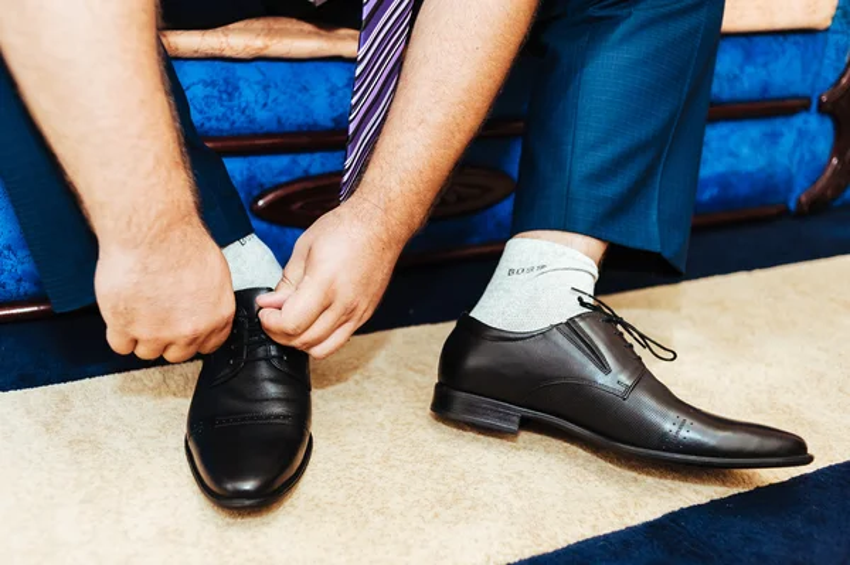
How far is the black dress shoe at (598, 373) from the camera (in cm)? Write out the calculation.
Opposite edges: (435, 390), (812, 457)
Real size across the line of sight ≈ 37.9 cm
Size in the image = √((812 − 435)² + (457 − 390)²) = 383 px
Focal length ≈ 710 px
Depth = focal length × real size ÷ size in the image = 710 × 37.9 ÷ 383 = 70.3 cm
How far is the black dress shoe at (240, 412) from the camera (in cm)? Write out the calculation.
Opposite edges: (249, 288), (249, 508)
Real size across the line of sight ≈ 20.9 cm
Size in the image = 508 − 288 = 220 px
Depth = focal length × real size ÷ size in the image = 710 × 20.9 ÷ 220 = 67.4 cm
